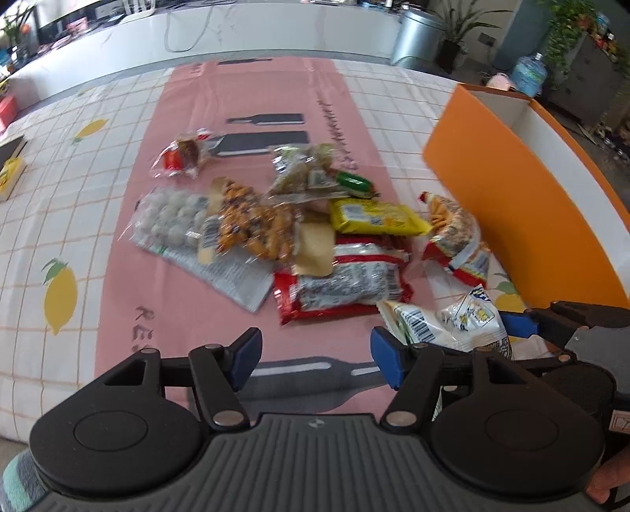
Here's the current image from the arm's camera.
- Give me the difference in range between point (533, 196) and point (545, 316), the first being farther.
A: 3.8 inches
B: 8.8 inches
C: 2.5 inches
D: 5.8 inches
- C
- Say how far point (457, 78) is from point (533, 196).
A: 306.6 inches
B: 610.9 inches
C: 77.2 inches
D: 153.9 inches
- C
- In this picture, how far from the camera is point (91, 172)?
A: 5.2 inches
B: 2.5 inches
C: 22.3 inches
D: 10.8 inches
- D
- Looking at this photo, what's the depth of point (493, 96)?
A: 11.3 inches
B: 5.1 inches
C: 7.6 inches
- A
- What distance separates point (91, 172) from point (243, 82)?
A: 10.4 inches
B: 21.1 inches
- A
- how far is it point (545, 316) to point (493, 96)
A: 11.6 inches
B: 23.3 inches
- A
- Which is the closer of the two, point (215, 193) or point (243, 82)?
A: point (215, 193)
B: point (243, 82)
- A
- What distance is point (457, 78) from the camera at?
A: 206.0 inches
B: 377.4 inches
C: 61.4 inches
D: 112.4 inches
- C
